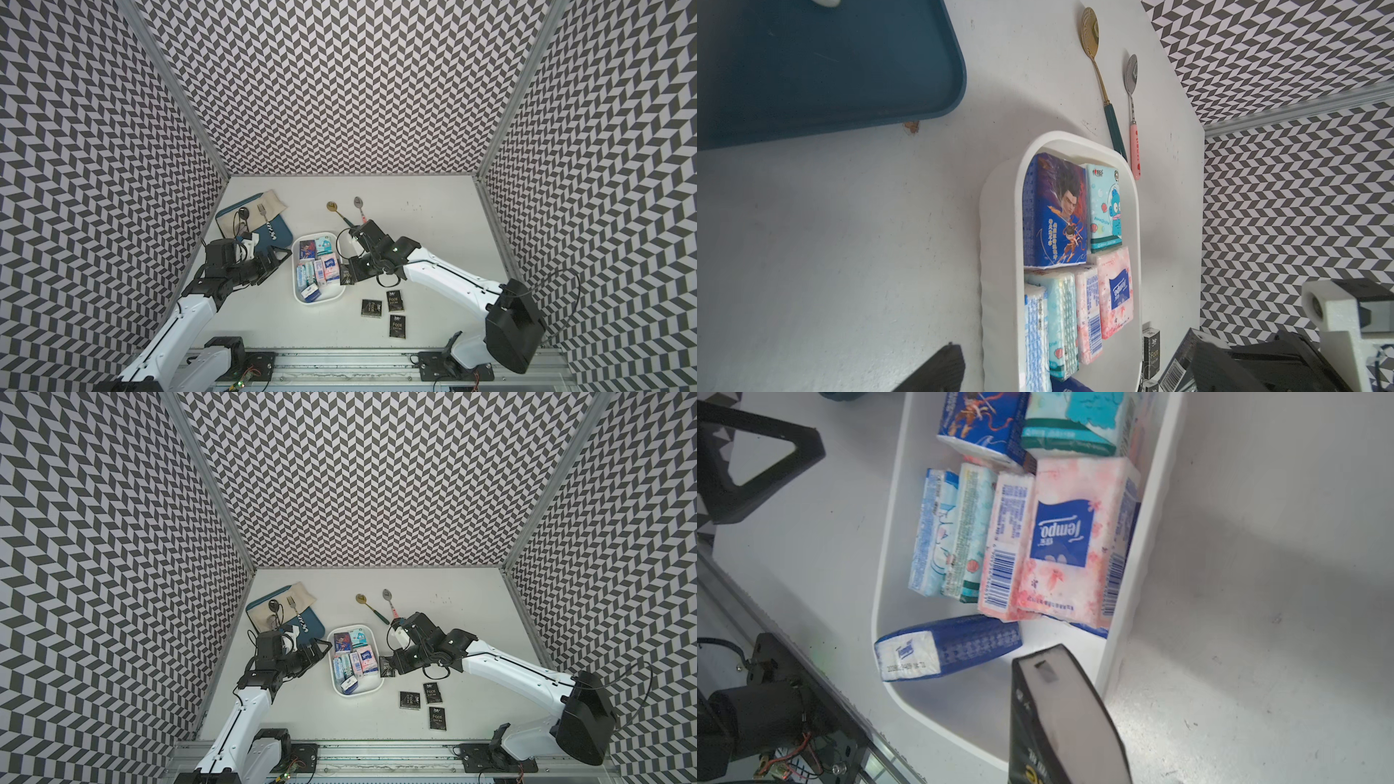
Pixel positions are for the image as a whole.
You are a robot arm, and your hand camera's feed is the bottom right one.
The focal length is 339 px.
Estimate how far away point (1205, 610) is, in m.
0.192
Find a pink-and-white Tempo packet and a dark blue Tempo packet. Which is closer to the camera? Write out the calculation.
Pink-and-white Tempo packet: pixel (1073, 540), depth ≈ 15.6 cm
Dark blue Tempo packet: pixel (947, 651), depth ≈ 19.0 cm
Compare the depths: 15.6 < 19.0
Closer: pink-and-white Tempo packet
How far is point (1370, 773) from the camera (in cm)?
16.4
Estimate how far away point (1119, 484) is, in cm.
14.8
